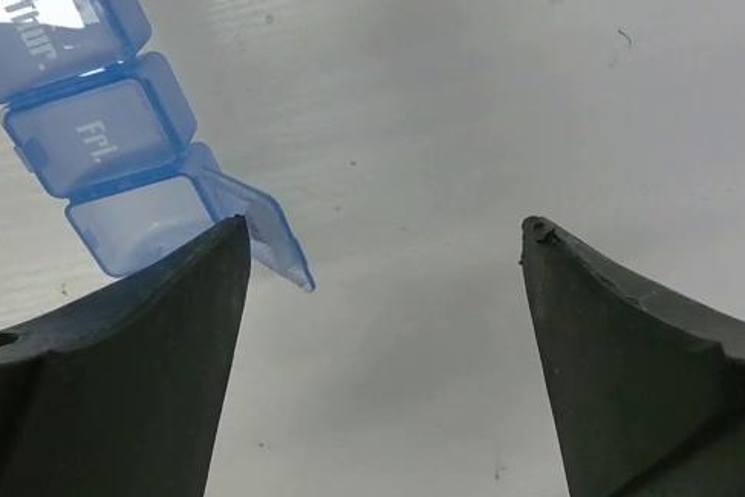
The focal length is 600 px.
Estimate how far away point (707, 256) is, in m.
0.28
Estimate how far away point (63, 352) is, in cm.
6.8
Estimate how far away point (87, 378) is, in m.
0.07
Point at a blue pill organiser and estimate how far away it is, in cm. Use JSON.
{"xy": [37, 14], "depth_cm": 13.2}
